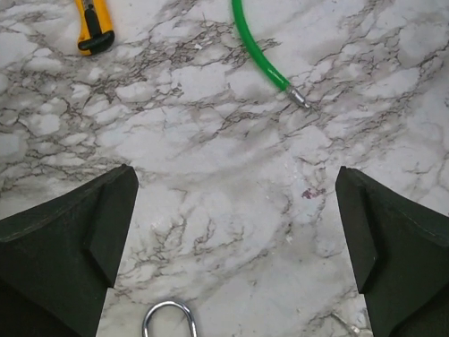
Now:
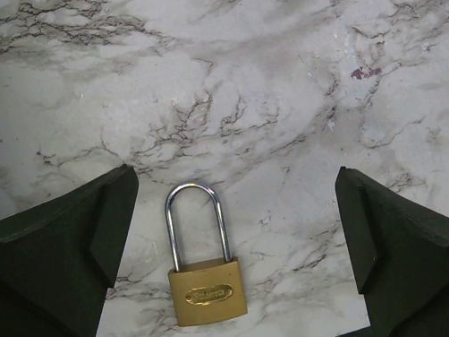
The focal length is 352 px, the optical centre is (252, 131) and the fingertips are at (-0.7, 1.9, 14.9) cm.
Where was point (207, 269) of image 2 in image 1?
out of view
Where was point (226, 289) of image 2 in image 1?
out of view
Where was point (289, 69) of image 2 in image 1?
[250, 193]
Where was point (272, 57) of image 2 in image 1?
[236, 185]
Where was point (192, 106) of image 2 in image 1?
[169, 229]
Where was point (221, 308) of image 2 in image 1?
out of view
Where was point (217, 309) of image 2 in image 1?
out of view
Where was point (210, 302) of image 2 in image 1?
out of view
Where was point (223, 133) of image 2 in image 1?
[196, 253]
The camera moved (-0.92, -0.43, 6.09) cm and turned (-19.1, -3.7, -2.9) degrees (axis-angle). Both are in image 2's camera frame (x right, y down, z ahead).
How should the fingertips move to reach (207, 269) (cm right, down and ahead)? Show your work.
Match in image 1: out of view, so can't triangulate
Estimated depth: about 27.6 cm
Right of the camera = (x - centre x) * depth / focal length = (207 - 252) * 27.6 / 352 = -3.5 cm
Down from the camera = (y - centre y) * depth / focal length = (269 - 131) * 27.6 / 352 = 10.8 cm
From the fingertips = (right, down, depth) - fingertips = (-3.5, 10.8, 27.6) - (-0.7, 1.9, 14.9) = (-2.8, 8.9, 12.7) cm
Is that point where the fingertips would close? no
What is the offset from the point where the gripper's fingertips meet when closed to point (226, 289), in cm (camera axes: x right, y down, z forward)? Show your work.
Match in image 1: out of view, so can't triangulate
Estimated depth: about 27.8 cm
Right of the camera = (x - centre x) * depth / focal length = (226 - 252) * 27.8 / 352 = -2.1 cm
Down from the camera = (y - centre y) * depth / focal length = (289 - 131) * 27.8 / 352 = 12.5 cm
From the fingertips = (right, down, depth) - fingertips = (-2.1, 12.5, 27.8) - (-0.7, 1.9, 14.9) = (-1.4, 10.6, 12.9) cm
Is that point where the fingertips would close? no
